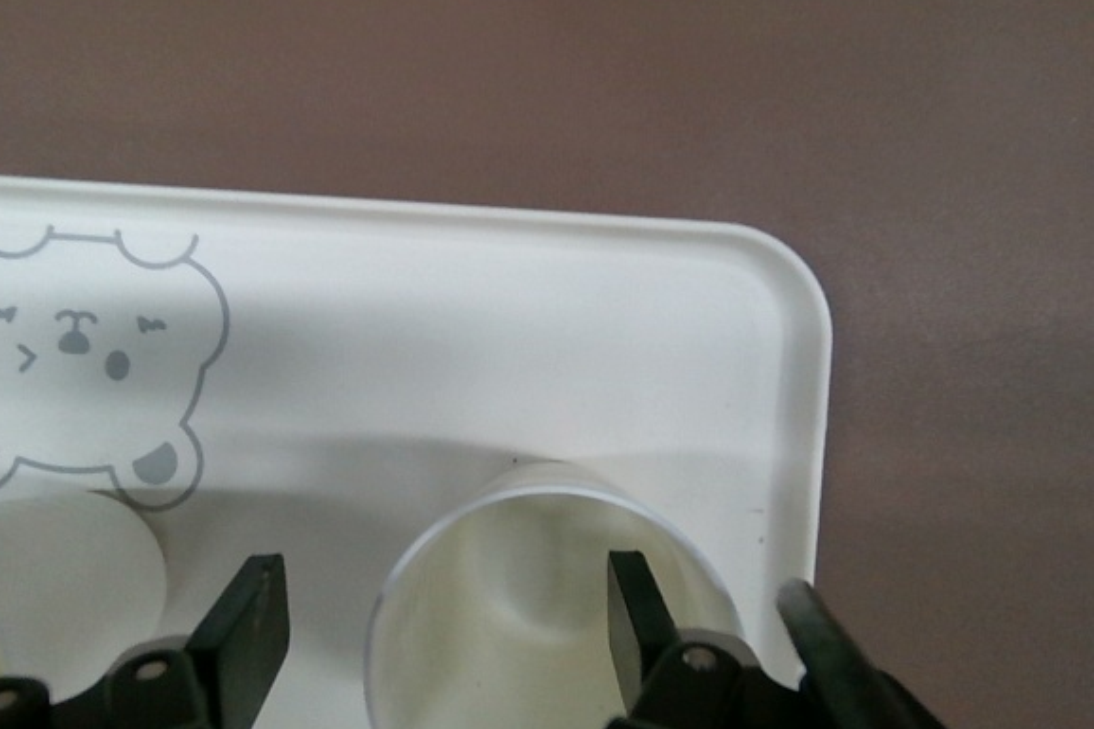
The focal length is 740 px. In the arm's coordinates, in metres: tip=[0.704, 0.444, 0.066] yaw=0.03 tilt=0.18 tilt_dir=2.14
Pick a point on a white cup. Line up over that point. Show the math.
White cup: at (491, 669)
Spot straight below the gripper: (475, 512)
Offset right in the image ≈ 0.007 m
Offset up in the image ≈ -0.036 m
Image right, in the arm's axes = (cos(yaw), sin(yaw)) = (cos(0.03), sin(0.03)) = (1.000, 0.030)
Image up, in the arm's axes = (-sin(yaw), cos(yaw)) = (-0.030, 1.000)
Move = offset right · image right + offset up · image up = 0.007 · (1.000, 0.030) + (-0.036) · (-0.030, 1.000) = (0.008, -0.036) m
Goal = tip + move = (0.704, 0.444) + (0.008, -0.036) = (0.712, 0.408) m
Length of the move = √(0.008² + (-0.036)²) = 0.037 m
Lined up already (within 0.02 m)? 0.037 ≥ 0.02, so no
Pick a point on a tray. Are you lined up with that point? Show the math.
Tray: at (322, 370)
Spot straight below the gripper: (475, 512)
Offset right in the image ≈ -0.049 m
Offset up in the image ≈ 0.043 m
Image right, in the arm's axes = (cos(yaw), sin(yaw)) = (cos(0.03), sin(0.03)) = (1.000, 0.030)
Image up, in the arm's axes = (-sin(yaw), cos(yaw)) = (-0.030, 1.000)
Move = offset right · image right + offset up · image up = -0.049 · (1.000, 0.030) + 0.043 · (-0.030, 1.000) = (-0.050, 0.042) m
Goal = tip + move = (0.704, 0.444) + (-0.050, 0.042) = (0.654, 0.486) m
Length of the move = √((-0.050)² + 0.042²) = 0.065 m
Lined up (within 0.02 m)? 0.065 ≥ 0.02, so no
